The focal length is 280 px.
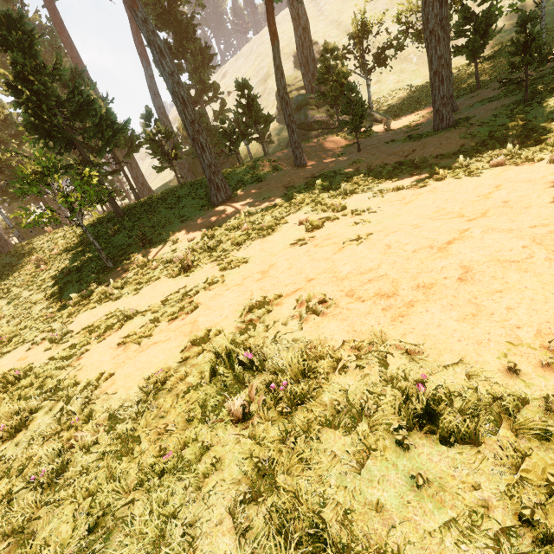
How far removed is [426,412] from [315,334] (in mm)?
1675

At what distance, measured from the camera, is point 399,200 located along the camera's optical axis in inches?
377

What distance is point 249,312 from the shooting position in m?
5.13

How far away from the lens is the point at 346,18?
46.3m

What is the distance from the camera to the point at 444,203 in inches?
318

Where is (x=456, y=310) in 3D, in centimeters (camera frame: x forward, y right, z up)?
(341, 221, -41)

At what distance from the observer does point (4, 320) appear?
1280 centimetres

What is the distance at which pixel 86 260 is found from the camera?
592 inches

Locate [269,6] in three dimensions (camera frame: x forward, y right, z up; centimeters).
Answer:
(1412, -37, 1379)

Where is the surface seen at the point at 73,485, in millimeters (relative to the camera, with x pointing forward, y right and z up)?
(3062, -2254, -2302)

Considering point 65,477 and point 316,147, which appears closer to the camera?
point 65,477

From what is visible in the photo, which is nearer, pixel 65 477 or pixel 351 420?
pixel 351 420

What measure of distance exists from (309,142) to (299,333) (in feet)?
64.3

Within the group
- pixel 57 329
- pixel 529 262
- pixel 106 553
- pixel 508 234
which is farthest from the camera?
pixel 57 329

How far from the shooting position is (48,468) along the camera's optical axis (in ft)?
10.4

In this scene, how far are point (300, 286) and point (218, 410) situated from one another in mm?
2817

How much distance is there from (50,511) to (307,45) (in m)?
33.7

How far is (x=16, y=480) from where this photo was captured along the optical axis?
11.4 feet

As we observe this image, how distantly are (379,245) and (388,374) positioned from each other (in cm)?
364

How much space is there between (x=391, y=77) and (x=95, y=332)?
40.4m

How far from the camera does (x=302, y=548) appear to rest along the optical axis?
1.82 m

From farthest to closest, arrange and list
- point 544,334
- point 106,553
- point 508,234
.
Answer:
point 508,234, point 544,334, point 106,553

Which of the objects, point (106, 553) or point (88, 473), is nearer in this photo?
point (106, 553)
